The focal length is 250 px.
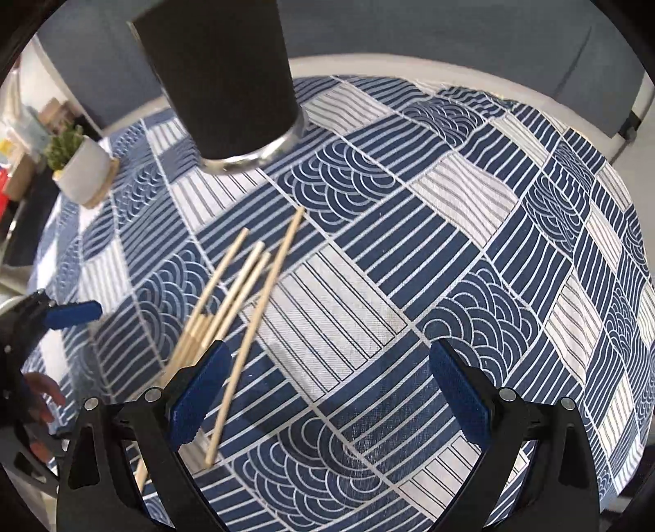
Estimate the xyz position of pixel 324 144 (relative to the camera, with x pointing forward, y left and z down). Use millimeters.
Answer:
(195, 2, -109)

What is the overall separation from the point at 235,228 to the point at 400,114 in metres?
0.190

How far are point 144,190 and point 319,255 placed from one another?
8.04 inches

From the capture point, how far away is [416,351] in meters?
0.134

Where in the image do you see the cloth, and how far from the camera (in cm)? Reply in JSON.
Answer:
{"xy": [450, 246], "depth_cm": 15.5}

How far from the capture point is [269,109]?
0.160 m

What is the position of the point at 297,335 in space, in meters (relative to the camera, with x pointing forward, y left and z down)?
(0.143, 0.017, 0.037)

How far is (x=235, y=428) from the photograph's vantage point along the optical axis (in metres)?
0.125

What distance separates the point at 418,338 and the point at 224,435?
0.133m

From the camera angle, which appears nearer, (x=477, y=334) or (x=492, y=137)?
(x=477, y=334)

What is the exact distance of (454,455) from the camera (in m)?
0.108

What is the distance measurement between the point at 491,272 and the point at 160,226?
0.261 m

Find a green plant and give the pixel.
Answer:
(80, 164)

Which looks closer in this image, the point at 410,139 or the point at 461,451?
the point at 461,451

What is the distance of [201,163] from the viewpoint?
0.197 metres

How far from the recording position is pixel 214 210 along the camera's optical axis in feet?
0.591

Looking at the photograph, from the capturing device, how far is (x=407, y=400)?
125 millimetres

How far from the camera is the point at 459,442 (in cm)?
11.1

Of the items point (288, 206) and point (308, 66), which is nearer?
point (288, 206)
